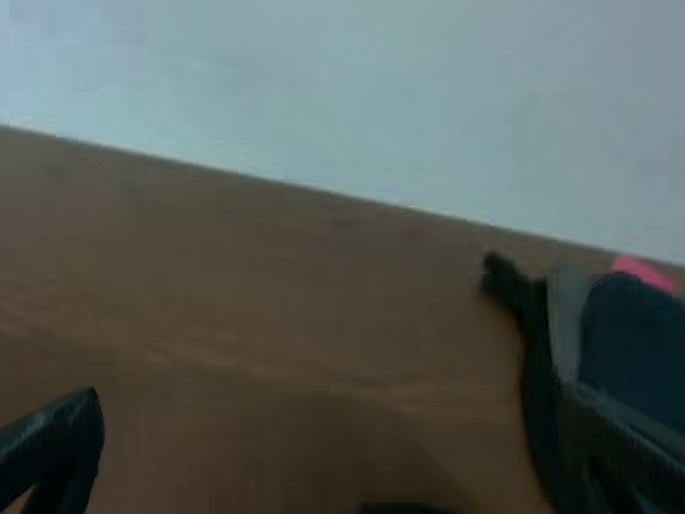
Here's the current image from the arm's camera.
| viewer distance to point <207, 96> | 554 mm |
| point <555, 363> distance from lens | 359 mm |
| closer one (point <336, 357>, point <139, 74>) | point <336, 357> |
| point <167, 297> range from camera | 371 mm |
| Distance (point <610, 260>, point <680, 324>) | 247 mm |
